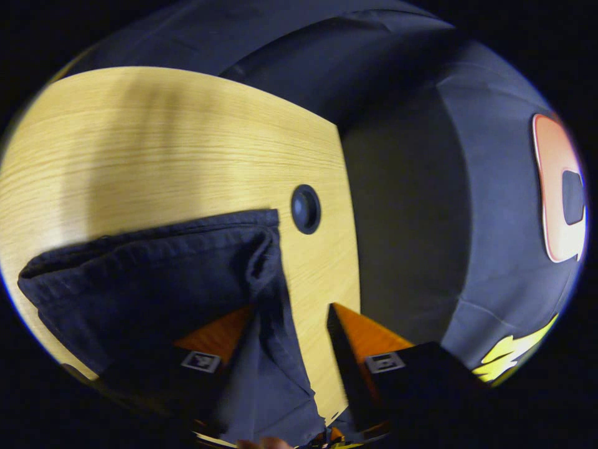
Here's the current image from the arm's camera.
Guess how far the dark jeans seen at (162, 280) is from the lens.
0.091 meters

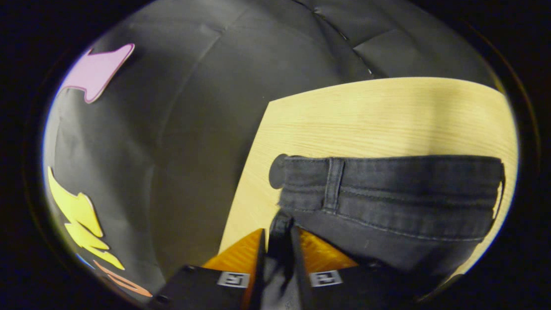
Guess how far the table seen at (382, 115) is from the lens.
0.129 meters

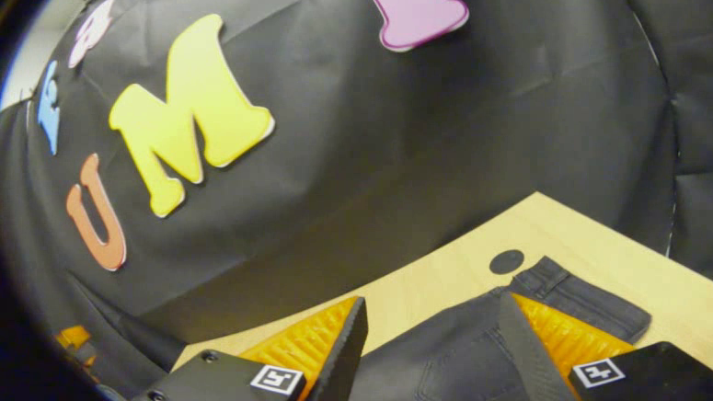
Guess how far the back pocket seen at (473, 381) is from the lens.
0.237 meters

